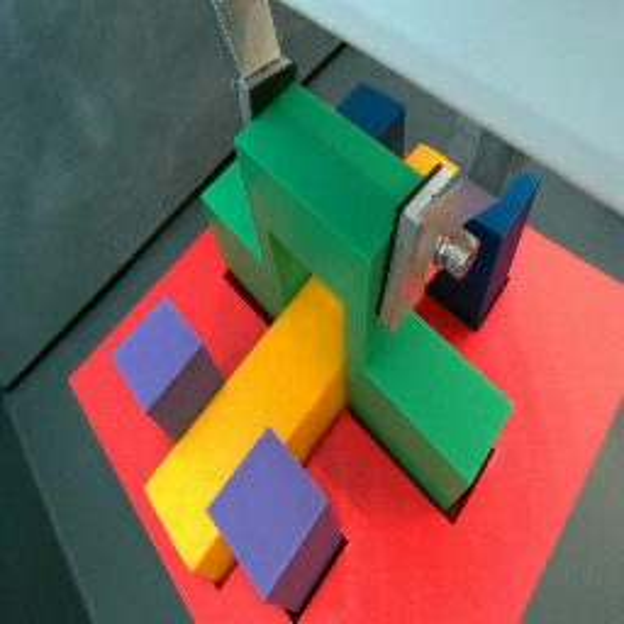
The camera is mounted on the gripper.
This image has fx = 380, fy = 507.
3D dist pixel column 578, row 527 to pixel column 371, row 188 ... 18.6 cm.
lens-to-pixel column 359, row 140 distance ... 13.6 cm.
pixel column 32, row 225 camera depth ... 29.9 cm.
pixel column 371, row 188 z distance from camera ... 12.6 cm.
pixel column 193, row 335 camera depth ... 15.9 cm.
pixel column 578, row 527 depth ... 20.1 cm.
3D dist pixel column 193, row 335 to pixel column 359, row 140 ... 8.8 cm.
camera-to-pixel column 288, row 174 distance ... 13.2 cm.
